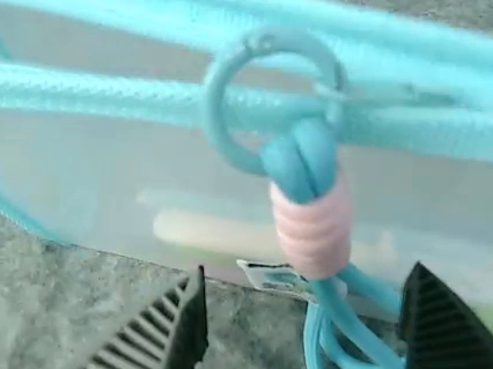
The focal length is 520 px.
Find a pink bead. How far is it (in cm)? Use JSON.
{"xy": [307, 222], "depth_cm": 9.3}
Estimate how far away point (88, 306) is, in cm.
20.3
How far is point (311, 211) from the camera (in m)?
0.091
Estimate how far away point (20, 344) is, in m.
0.199
